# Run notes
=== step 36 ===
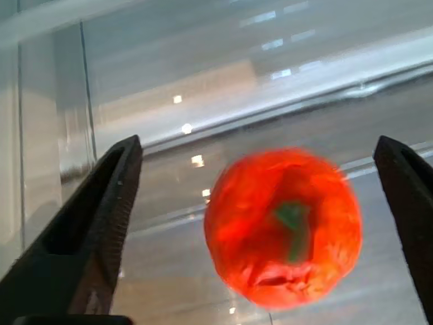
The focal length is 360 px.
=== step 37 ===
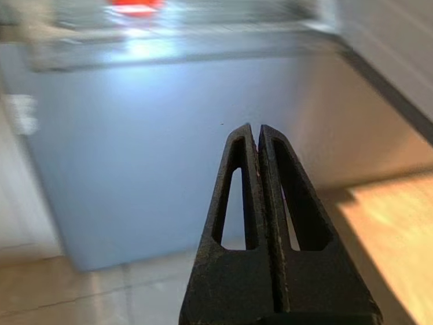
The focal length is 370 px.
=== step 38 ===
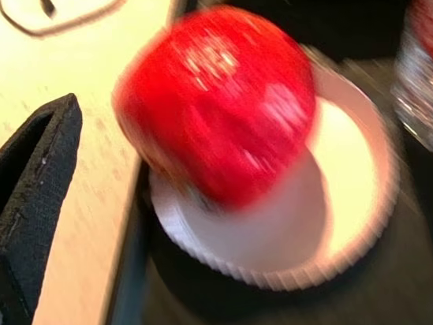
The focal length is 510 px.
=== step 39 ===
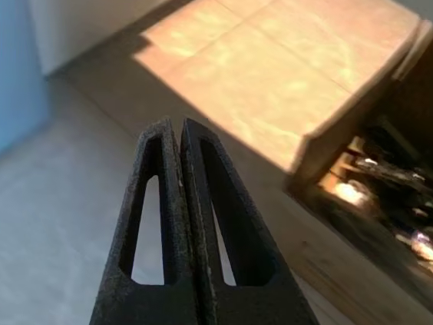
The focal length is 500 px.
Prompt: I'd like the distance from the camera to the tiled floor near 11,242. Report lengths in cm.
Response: 114.5 centimetres.

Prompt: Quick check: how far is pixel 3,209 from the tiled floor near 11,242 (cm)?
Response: 9.2 centimetres.

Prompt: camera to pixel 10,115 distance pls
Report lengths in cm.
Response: 116.3 centimetres.

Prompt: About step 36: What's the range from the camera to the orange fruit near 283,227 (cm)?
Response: 15.8 centimetres.

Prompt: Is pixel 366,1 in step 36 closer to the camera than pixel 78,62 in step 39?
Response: Yes.

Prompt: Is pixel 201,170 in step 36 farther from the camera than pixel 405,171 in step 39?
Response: No.

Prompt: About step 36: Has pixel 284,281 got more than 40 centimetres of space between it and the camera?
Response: No.

